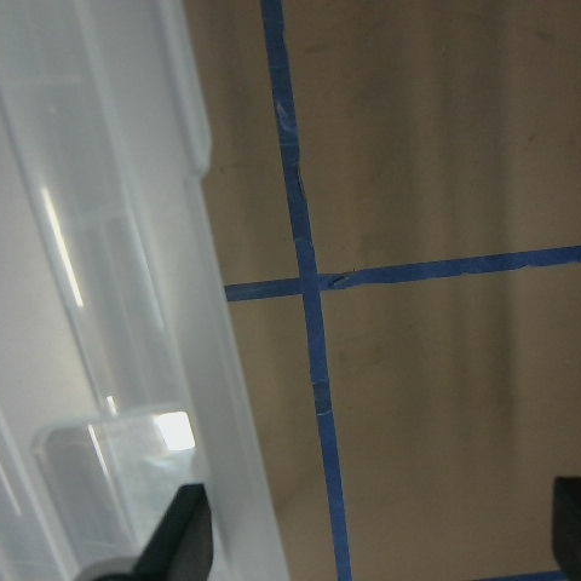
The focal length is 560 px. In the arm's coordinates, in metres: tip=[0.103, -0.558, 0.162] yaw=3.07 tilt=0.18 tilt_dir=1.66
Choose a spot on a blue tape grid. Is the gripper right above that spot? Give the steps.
Blue tape grid: at (311, 283)
Spot straight below the gripper: (347, 307)
Error right in the picture ≈ -0.020 m
Error up in the picture ≈ 0.015 m
Picture right, in the arm's axes = (cos(yaw), sin(yaw)) = (cos(3.07), sin(3.07)) = (-0.997, 0.072)
Picture up, in the arm's axes = (-sin(yaw), cos(yaw)) = (-0.072, -0.997)
Move = error right × picture right + error up × picture up = -0.020 × (-0.997, 0.072) + 0.015 × (-0.072, -0.997) = (0.019, -0.016) m
Target = tip + move = (0.103, -0.558) + (0.019, -0.016) = (0.122, -0.574) m
Length of the move = √(0.019² + (-0.016)²) = 0.025 m
Lined up (within 0.02 m)? 0.025 ≥ 0.02, so no
